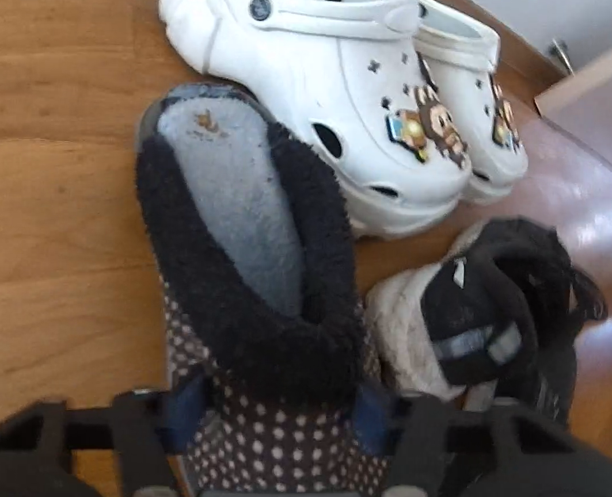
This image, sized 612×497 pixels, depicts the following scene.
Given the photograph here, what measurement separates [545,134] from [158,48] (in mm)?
658

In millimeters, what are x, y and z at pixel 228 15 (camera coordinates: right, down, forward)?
(-47, -148, 238)

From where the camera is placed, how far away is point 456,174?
0.869 ft

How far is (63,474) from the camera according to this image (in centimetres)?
5.7

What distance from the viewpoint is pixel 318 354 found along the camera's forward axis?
0.13 meters

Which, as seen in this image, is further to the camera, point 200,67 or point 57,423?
point 200,67

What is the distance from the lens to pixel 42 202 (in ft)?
0.62

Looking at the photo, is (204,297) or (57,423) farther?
(204,297)

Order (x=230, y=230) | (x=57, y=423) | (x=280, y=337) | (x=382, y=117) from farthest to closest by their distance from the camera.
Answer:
(x=382, y=117) → (x=230, y=230) → (x=280, y=337) → (x=57, y=423)

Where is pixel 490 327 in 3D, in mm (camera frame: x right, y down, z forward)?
(107, 44, 227)

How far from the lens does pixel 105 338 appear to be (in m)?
0.19

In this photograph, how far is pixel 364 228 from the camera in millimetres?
283

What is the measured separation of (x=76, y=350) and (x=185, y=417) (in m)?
0.11

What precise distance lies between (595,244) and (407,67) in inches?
24.06

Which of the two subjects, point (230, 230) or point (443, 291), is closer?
point (230, 230)

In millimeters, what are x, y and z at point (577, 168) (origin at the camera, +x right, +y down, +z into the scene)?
(543, -168, 718)

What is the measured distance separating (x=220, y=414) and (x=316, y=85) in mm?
191

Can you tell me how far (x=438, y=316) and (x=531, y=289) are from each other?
92 millimetres

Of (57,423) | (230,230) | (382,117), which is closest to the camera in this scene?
(57,423)

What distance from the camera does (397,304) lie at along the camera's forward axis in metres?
0.27

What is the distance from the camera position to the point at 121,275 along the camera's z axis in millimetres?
203

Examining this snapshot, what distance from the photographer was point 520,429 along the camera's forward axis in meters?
0.08

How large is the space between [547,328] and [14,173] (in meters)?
0.36
